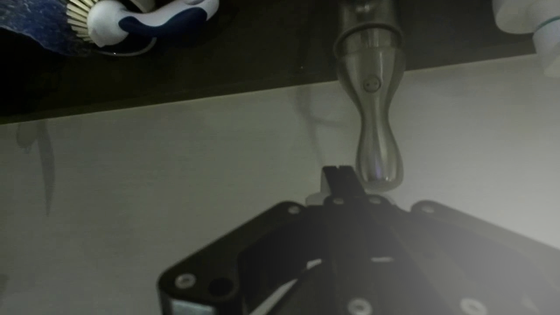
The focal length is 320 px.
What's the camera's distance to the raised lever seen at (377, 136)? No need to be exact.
8 in.
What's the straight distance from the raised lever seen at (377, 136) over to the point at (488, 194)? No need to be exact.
7 in.
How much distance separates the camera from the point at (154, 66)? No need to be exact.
16 in.
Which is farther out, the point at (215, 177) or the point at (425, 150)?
The point at (215, 177).
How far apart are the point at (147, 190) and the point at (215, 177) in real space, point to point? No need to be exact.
4 in.
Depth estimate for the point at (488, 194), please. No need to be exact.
11 in.
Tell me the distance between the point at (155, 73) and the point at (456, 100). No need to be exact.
14 in.
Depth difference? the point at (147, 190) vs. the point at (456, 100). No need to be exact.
3 in.
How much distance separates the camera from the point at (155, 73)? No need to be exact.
16 in.
